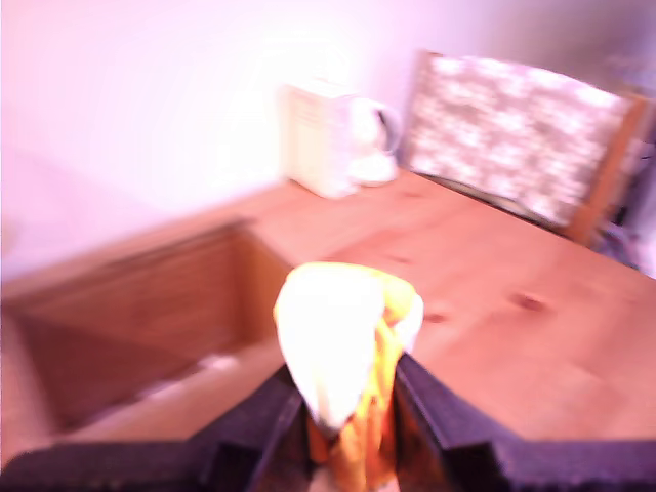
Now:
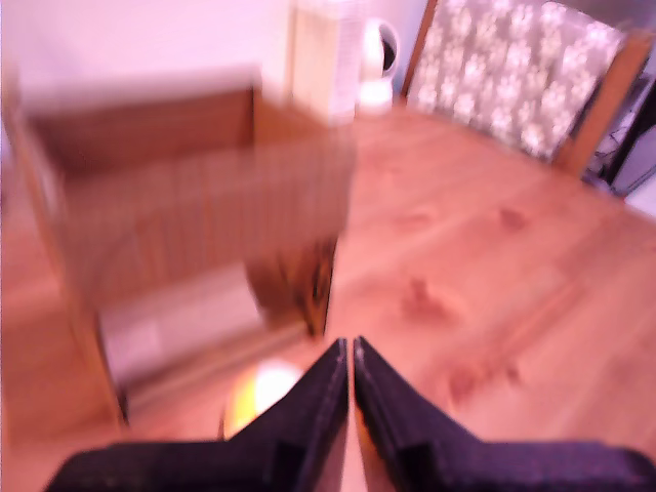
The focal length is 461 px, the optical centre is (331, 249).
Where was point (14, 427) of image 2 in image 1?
out of view
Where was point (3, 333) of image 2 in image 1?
out of view
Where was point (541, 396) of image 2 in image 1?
out of view
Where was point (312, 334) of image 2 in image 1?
out of view
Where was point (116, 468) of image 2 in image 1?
on the gripper
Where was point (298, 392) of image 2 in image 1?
on the gripper
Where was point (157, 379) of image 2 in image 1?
out of view
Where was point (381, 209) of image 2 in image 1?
hidden
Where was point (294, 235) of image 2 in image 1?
out of view
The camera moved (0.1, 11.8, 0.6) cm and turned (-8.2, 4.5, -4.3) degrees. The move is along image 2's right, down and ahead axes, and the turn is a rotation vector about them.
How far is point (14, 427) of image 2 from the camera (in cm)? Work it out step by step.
In image 1: out of view, so can't triangulate
Depth by eye: about 27.8 cm
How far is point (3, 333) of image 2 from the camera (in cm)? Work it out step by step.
In image 1: out of view, so can't triangulate
Depth by eye: about 33.1 cm
